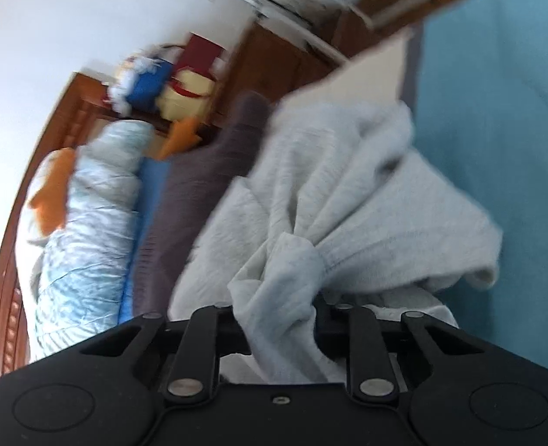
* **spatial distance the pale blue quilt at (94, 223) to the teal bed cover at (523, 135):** 57.1 cm
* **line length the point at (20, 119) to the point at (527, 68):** 140.7 cm
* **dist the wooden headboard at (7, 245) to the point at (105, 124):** 57.5 cm
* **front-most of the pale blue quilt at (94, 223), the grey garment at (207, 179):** the grey garment
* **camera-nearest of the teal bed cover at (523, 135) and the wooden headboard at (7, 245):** the teal bed cover
